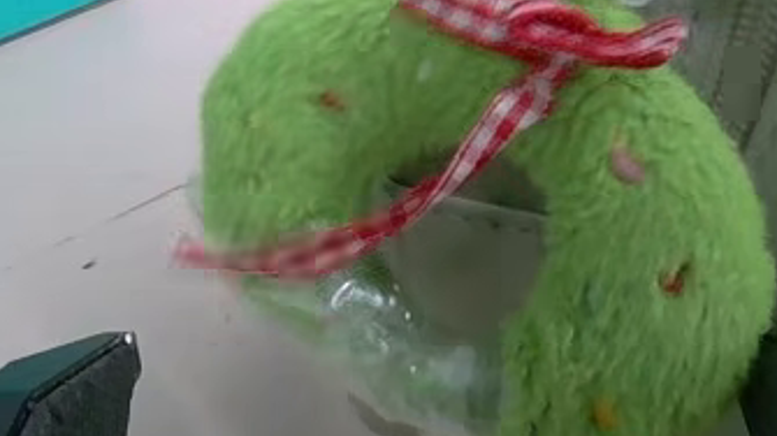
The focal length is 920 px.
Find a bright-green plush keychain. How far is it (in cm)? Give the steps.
Position in the image: (369, 75)
Endpoints: (257, 21), (751, 362)
Size in pixels = √((751 - 257)² + (362 - 21)²) = 600 px
True size ≈ 7.0 cm
Depth = focal length · true size / size in pixels = 920 · 7.0 / 600 = 10.7 cm
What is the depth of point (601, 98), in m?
0.094
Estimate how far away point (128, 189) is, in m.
0.258
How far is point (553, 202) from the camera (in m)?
0.097
